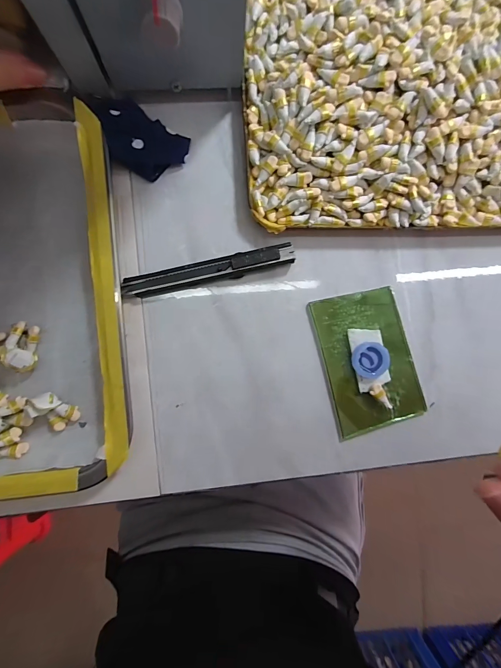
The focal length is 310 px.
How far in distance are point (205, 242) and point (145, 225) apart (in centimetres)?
4.5

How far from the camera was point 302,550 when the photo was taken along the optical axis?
0.35 meters

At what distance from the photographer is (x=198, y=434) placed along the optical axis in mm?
232

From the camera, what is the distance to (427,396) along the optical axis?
9.66 inches

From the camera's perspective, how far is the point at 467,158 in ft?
0.70

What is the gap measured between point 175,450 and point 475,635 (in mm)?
1264

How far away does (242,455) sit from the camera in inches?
9.17

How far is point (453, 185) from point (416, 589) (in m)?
1.22

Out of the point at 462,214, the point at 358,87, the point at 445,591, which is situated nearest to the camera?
the point at 358,87

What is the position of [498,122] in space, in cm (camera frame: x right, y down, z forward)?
(17.0, -14.5, 21.4)

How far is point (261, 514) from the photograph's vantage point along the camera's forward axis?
36.3 centimetres

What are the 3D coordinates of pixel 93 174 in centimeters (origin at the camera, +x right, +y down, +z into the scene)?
(-10.4, -10.5, 20.6)

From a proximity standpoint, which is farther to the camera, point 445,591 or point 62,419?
point 445,591

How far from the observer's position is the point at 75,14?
0.16 m

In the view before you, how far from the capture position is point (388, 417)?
23.7 centimetres

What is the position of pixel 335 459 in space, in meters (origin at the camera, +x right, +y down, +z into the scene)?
(0.065, 0.096, 0.239)

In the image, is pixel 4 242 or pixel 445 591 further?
pixel 445 591

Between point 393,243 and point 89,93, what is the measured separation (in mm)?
240

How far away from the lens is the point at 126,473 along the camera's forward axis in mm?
229

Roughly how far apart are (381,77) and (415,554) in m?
1.25

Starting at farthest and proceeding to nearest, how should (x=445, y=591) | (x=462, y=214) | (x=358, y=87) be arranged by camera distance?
1. (x=445, y=591)
2. (x=462, y=214)
3. (x=358, y=87)

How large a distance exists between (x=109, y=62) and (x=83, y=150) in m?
0.05

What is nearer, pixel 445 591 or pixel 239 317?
pixel 239 317
